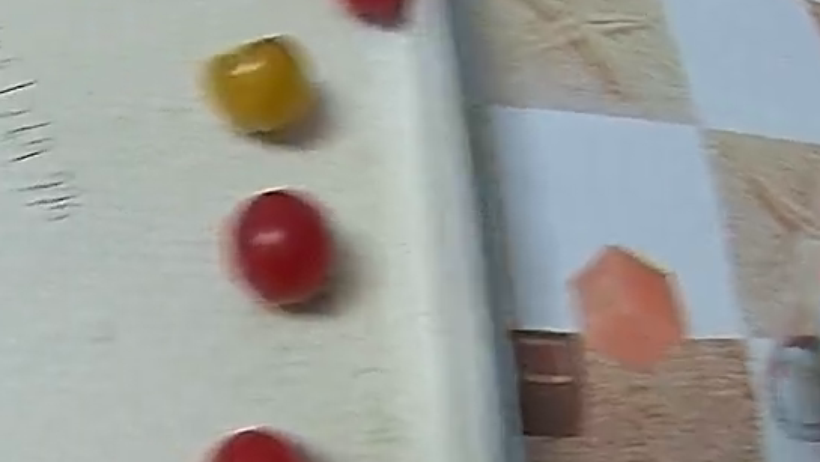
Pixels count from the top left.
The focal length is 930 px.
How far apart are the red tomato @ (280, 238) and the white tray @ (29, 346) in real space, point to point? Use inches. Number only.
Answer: 2.2
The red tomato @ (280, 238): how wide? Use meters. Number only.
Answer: 0.020
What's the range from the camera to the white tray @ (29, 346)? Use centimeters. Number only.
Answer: 18.6
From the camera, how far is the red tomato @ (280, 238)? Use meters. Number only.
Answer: 0.185
